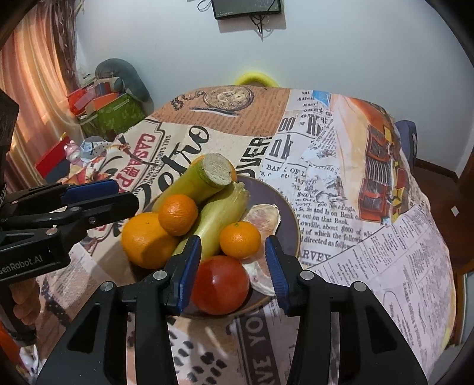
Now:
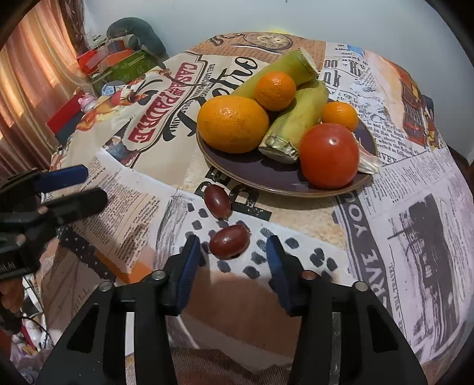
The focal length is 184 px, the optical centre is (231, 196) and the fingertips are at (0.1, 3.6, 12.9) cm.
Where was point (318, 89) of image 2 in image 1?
[230, 198]
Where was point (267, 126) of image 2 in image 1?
[172, 249]
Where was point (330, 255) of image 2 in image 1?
[220, 357]
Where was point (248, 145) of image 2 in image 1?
[157, 265]
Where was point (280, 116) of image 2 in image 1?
[184, 239]
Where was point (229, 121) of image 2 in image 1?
[139, 248]
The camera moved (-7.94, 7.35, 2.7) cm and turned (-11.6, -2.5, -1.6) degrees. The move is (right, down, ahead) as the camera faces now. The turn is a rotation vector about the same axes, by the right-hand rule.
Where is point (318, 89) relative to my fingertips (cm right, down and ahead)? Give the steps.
In image 1: (230, 198)
Lens distortion: too large to triangulate
Depth ≈ 14.4 cm
Right of the camera ≈ 8.6 cm
Down from the camera ≈ -10.6 cm
From the fingertips = (right, down, depth) − fingertips = (8.6, -10.6, 14.4) − (0.1, 3.6, 12.9) = (8.5, -14.2, 1.5) cm
Would closing now pinch that exact spot? no
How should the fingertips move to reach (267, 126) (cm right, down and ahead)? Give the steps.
In image 1: (172, 249)
Lens distortion: too large to triangulate
Depth ≈ 14.2 cm
Right of the camera ≈ 3.0 cm
Down from the camera ≈ -5.8 cm
From the fingertips = (right, down, depth) − fingertips = (3.0, -5.8, 14.2) − (0.1, 3.6, 12.9) = (2.9, -9.4, 1.3) cm
Would closing now pinch that exact spot? no
